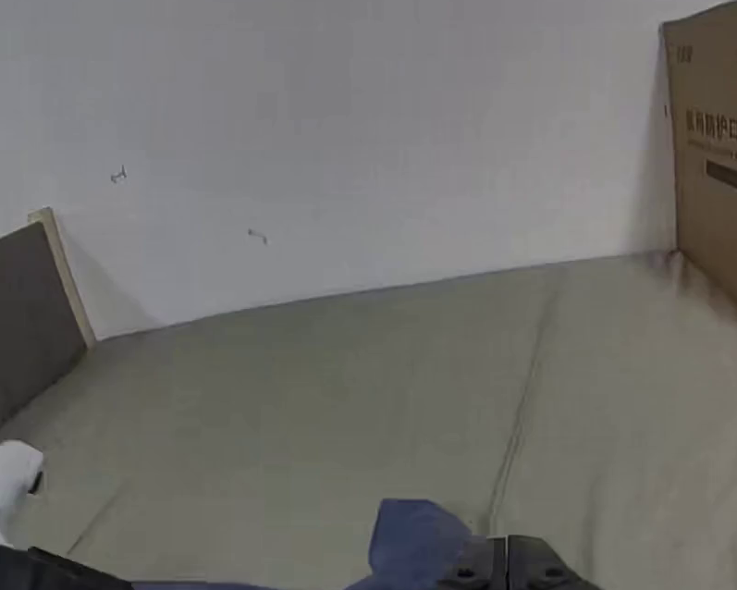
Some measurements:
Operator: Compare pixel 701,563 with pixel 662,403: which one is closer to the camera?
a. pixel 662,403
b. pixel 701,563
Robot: b
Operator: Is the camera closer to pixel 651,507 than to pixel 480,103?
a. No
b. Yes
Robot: b
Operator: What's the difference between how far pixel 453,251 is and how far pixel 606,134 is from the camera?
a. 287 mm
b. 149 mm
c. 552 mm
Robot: b
